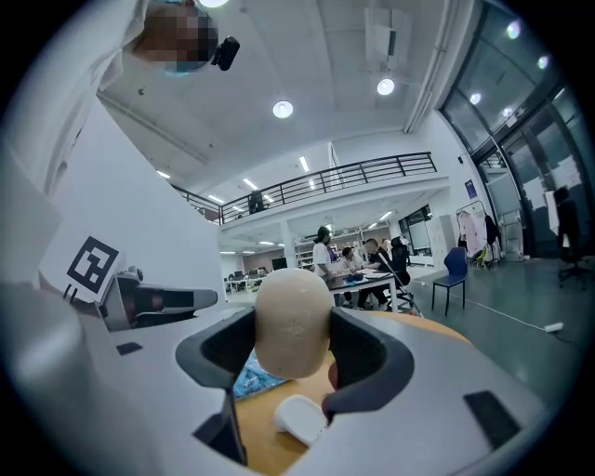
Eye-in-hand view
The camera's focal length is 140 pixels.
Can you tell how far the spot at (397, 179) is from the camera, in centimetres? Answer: That's 312.5 centimetres.
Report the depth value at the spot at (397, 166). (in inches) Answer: It's roughly 134.0 inches from the lens.
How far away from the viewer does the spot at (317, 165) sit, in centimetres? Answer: 572.8 centimetres or so.
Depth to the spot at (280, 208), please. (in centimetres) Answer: The spot at (280, 208) sits about 375.6 centimetres away.
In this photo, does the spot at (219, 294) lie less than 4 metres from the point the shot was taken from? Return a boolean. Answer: True
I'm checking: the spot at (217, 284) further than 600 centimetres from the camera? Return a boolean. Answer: False
